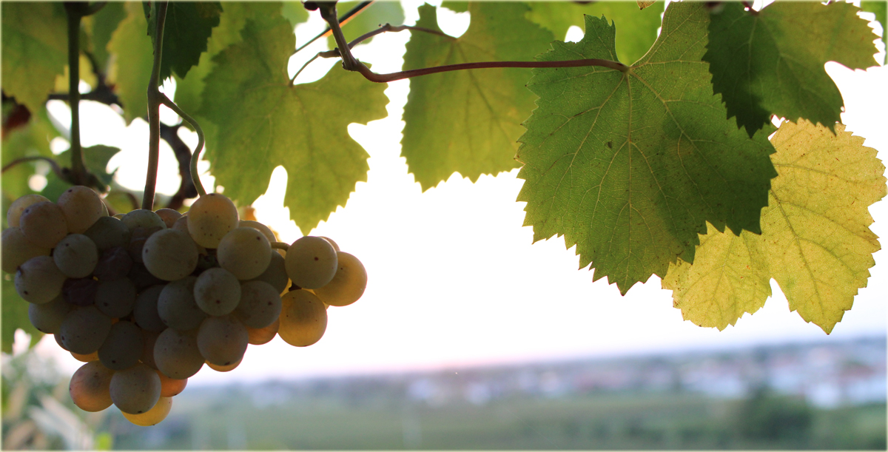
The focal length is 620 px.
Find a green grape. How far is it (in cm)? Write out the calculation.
Position in the image: (302, 319)
Edges: (301, 346), (303, 291)
Span in pixels = sqrt((303 - 301)^2 + (346 - 291)^2) = 55 px
Actual span: about 1.6 cm
Distance from the camera = focal length * actual span / span in pixels = 620 * 1.6 / 55 = 18.0 cm
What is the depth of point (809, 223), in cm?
21.4
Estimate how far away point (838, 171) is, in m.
0.212
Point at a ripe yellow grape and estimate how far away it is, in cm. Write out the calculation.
Position in the image: (212, 220)
Edges: (197, 243), (225, 196)
Span in pixels = sqrt((225 - 197)^2 + (243 - 196)^2) = 55 px
Actual span: about 1.5 cm
Distance from the camera = focal length * actual span / span in pixels = 620 * 1.5 / 55 = 16.9 cm
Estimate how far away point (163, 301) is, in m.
0.169
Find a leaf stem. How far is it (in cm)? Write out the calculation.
Position in the image: (196, 149)
Edges: (163, 93), (205, 194)
Span in pixels = sqrt((205 - 163)^2 + (194 - 93)^2) = 109 px
Actual span: about 3.4 cm
Distance from the camera = focal length * actual span / span in pixels = 620 * 3.4 / 109 = 19.3 cm
